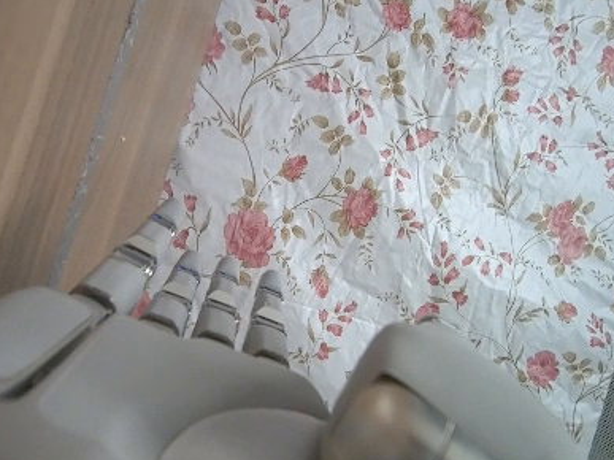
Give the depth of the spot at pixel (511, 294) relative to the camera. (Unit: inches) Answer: 25.5 inches
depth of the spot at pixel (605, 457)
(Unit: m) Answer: 1.291 meters
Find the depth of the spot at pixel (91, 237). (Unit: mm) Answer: 265 millimeters
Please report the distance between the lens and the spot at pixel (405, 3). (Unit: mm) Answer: 614 millimeters
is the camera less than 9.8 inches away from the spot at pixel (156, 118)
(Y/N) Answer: N
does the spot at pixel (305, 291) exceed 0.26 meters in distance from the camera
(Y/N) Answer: Y
